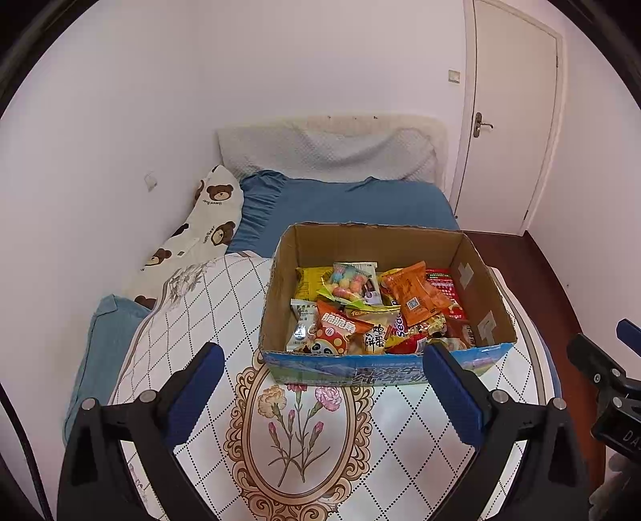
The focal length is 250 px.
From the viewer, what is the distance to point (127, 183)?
0.774m

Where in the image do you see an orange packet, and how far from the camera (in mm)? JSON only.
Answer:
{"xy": [413, 295], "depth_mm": 340}

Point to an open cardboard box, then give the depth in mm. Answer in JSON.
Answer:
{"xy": [477, 277], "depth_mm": 337}

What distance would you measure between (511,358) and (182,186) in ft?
4.950

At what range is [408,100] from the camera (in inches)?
43.60

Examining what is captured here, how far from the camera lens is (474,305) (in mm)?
334

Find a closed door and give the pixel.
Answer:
[513, 120]

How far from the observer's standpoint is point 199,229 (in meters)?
1.126

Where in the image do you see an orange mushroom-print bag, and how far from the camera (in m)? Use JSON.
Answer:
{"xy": [337, 331], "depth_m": 0.294}

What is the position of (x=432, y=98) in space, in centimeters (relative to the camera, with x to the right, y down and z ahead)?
(64.6, -100.8, 107.0)

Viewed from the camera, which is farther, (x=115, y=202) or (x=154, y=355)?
(x=115, y=202)

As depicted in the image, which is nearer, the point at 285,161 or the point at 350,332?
the point at 350,332

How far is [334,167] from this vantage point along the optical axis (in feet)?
4.528

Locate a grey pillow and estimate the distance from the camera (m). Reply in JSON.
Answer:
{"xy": [329, 148], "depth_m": 1.318}

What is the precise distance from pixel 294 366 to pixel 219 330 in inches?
8.28

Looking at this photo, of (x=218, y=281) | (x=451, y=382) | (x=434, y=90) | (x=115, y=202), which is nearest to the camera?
(x=451, y=382)

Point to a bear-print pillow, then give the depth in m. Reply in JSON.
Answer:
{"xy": [200, 225], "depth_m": 1.137}

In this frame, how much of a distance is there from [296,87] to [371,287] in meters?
1.329

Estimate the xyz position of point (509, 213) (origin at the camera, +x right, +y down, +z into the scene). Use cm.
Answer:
(150.1, -46.7, 151.0)

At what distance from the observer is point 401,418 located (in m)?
0.277

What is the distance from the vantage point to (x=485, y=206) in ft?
4.968

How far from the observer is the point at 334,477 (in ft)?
0.758

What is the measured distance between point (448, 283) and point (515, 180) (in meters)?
1.652
